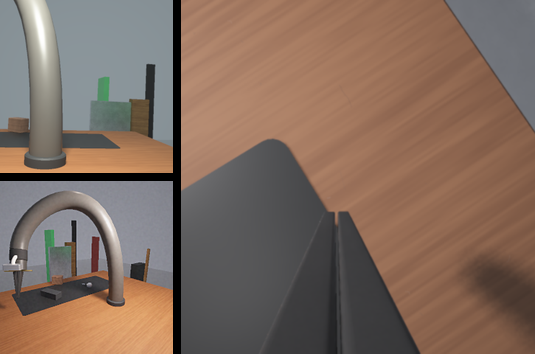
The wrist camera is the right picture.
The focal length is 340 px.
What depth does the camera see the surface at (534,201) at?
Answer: About 18.7cm.
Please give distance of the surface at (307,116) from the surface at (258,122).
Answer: About 2.7cm.
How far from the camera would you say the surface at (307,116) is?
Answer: About 18.1cm.
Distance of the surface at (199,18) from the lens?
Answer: About 18.0cm.
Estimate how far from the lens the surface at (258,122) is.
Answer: About 17.9cm.
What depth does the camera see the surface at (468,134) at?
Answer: About 18.6cm.
